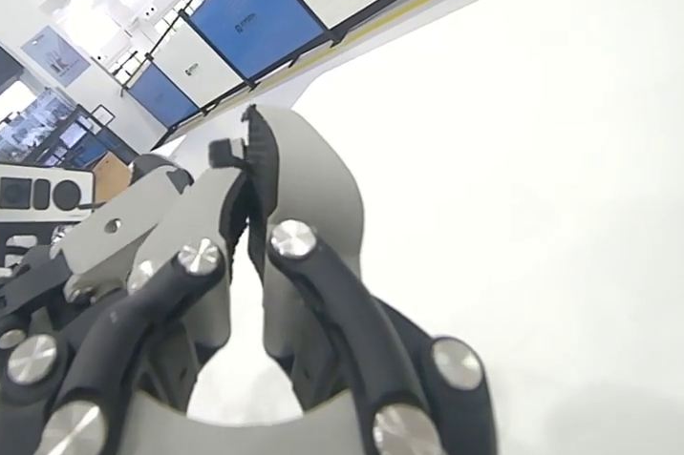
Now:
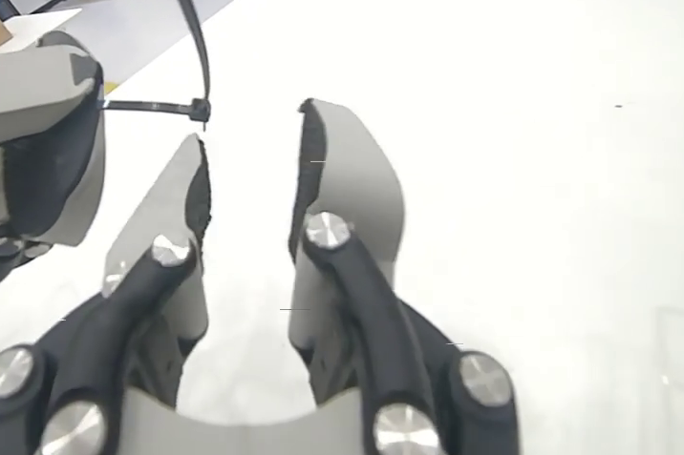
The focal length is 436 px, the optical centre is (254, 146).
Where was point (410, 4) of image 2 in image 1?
[469, 33]
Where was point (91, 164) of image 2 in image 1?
moved
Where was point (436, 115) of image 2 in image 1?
[523, 126]
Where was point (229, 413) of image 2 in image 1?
out of view
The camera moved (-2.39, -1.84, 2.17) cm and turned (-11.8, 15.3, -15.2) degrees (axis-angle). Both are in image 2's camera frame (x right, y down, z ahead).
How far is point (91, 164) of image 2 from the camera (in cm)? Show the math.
Same point in image 1: it moved, so can't triangulate
Depth ≈ 10.4 cm
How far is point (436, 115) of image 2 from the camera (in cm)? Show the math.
Same point in image 1: (523, 126)
Lens distortion: small
Without the rotation = (523, 126) rotated by (11.8, -15.3, 15.2) degrees = (393, 93)
Shift in x = 393 - 436 = -43 px
Pixels from centre = 393 - 254 = 139 px
Depth = (focal length · move right - pixels from centre · move ahead) / shift = (436 · (-2.39) - 139 · 2.17) / (-43) = (-1042.04 - 301.63) / (-43) = -1343.67 / (-43) = 31.2 cm
